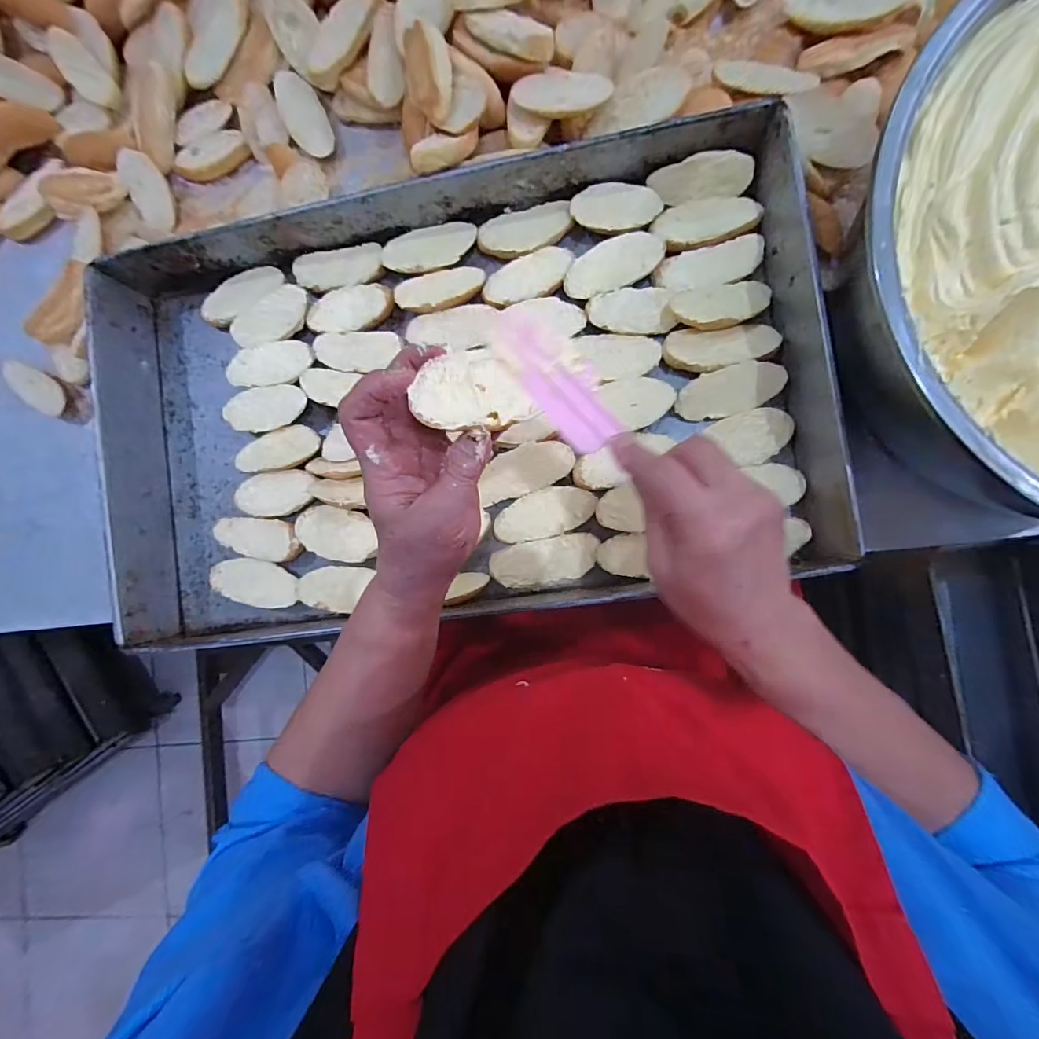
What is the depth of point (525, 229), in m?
0.407
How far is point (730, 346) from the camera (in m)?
0.381
